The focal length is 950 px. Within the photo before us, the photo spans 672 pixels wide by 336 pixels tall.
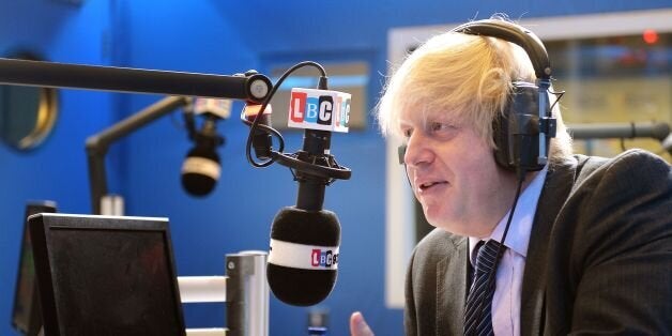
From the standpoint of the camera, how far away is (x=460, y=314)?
5.48 ft

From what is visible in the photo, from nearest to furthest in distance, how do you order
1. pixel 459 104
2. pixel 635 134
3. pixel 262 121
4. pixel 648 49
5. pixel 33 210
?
1. pixel 262 121
2. pixel 459 104
3. pixel 33 210
4. pixel 635 134
5. pixel 648 49

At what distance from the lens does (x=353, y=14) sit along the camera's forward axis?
4.92m

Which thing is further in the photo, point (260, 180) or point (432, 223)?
point (260, 180)

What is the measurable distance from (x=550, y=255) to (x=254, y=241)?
3729 mm

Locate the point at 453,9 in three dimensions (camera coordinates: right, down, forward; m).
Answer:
(0.59, -0.80, 4.76)

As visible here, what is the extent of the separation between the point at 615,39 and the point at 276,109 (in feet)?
5.56

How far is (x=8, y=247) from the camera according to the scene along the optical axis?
4637 millimetres

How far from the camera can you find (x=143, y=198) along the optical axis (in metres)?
5.32

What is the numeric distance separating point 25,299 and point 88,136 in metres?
3.21

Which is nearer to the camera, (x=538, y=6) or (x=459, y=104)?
(x=459, y=104)

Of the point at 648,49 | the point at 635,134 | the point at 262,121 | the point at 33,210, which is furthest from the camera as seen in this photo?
the point at 648,49

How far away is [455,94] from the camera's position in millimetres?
1526

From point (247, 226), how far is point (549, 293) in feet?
12.3

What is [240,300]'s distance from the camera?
1.61 meters

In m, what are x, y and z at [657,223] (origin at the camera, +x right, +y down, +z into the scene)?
(0.46, 0.08, 1.36)

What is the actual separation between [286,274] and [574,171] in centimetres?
58

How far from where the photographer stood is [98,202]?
2834 mm

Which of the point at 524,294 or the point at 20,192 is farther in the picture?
the point at 20,192

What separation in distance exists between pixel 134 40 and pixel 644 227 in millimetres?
4353

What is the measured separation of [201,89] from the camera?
3.98ft

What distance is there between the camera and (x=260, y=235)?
16.5 ft

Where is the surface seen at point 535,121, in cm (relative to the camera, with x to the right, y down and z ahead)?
(30, -7, 142)
